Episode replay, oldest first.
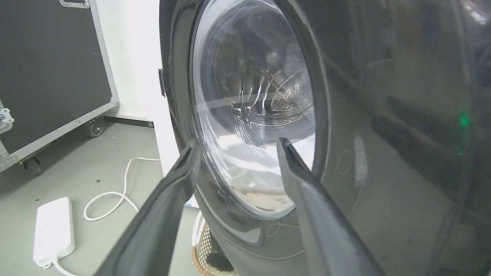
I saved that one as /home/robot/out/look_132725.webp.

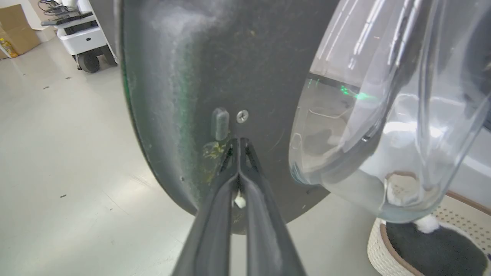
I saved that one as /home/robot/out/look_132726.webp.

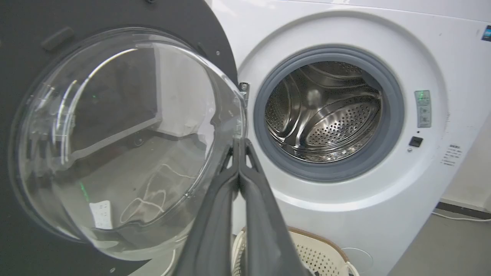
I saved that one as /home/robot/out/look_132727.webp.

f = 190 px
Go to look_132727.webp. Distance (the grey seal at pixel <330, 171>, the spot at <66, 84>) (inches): 21.0
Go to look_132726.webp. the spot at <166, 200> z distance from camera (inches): 26.4
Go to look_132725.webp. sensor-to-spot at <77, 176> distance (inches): 31.6
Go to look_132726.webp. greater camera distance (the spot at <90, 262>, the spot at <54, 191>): spot at <54, 191>
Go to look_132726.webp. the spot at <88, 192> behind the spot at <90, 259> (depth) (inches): 7.2
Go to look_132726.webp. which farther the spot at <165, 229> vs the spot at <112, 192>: spot at <112, 192>
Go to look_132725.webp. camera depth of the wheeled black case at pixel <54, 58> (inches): 29.5
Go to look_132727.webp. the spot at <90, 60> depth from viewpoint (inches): 7.3
